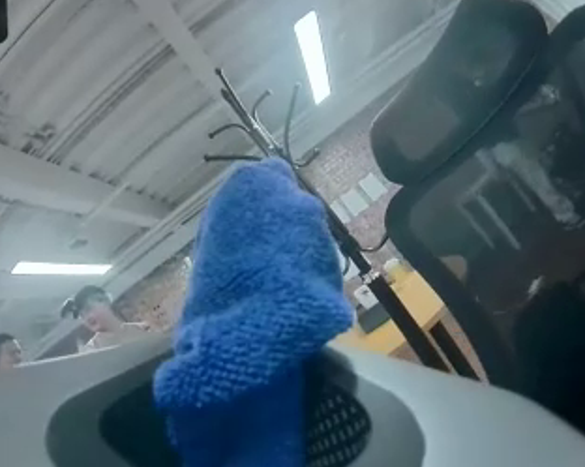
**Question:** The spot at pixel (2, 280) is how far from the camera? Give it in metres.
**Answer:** roughly 2.198m

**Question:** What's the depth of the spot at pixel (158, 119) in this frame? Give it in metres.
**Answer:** roughly 2.161m

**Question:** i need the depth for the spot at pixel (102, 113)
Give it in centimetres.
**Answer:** roughly 171.9cm

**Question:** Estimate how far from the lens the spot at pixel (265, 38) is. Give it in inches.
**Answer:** roughly 83.4in

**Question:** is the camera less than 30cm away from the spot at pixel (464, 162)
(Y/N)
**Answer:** N

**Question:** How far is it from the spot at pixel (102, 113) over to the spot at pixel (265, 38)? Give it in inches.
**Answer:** roughly 60.3in

